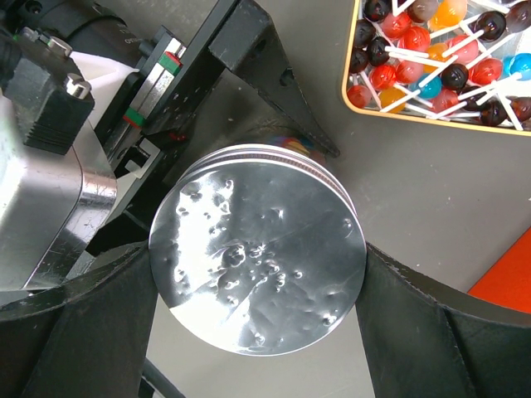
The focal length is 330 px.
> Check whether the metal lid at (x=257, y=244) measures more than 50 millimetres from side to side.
yes
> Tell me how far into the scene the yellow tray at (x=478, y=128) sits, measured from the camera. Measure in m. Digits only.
0.151
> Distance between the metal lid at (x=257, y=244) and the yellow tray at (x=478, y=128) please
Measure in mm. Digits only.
119
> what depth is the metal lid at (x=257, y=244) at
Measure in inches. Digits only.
4.7
